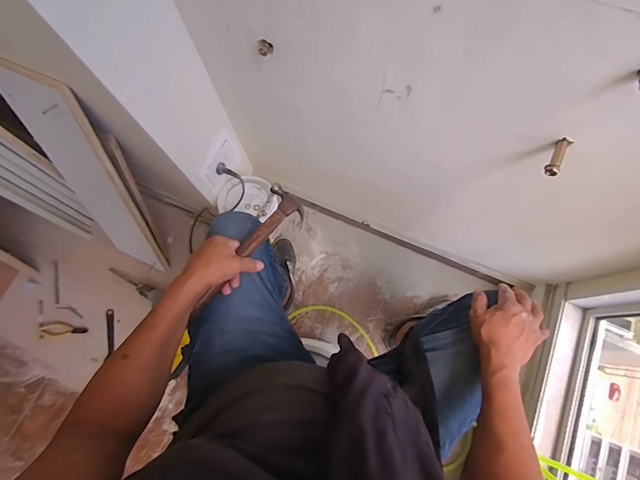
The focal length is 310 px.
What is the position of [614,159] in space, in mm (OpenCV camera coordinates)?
(415, -114, 439)

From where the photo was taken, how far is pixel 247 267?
53.6 cm

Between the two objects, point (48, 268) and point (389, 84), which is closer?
point (389, 84)

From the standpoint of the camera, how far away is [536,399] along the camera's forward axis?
75.4 cm

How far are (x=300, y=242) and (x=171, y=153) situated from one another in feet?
1.68

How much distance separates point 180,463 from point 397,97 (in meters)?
0.55

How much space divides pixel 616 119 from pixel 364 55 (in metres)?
0.34

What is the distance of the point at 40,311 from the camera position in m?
1.03

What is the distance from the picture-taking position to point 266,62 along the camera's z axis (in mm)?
571

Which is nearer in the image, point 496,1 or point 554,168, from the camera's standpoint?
point 496,1

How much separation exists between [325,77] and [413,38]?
18.0 cm

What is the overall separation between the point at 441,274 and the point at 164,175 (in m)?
1.07

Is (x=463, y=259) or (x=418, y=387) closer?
(x=418, y=387)

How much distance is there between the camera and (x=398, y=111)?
0.54 metres

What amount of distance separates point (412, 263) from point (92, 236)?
111.6cm

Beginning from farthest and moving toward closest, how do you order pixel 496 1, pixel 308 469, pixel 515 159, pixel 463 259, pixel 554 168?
1. pixel 463 259
2. pixel 515 159
3. pixel 554 168
4. pixel 496 1
5. pixel 308 469

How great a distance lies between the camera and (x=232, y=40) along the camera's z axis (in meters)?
0.55

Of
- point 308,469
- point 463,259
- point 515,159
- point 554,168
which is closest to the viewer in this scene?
point 308,469

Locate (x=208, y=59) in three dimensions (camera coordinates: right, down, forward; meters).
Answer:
(-0.225, -0.362, 0.625)

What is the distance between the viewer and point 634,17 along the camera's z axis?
303mm

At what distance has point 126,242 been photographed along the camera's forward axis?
1052 mm

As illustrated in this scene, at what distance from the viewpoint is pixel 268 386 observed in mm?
387

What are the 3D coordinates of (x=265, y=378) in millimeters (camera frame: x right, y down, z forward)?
(-71, 179, 402)
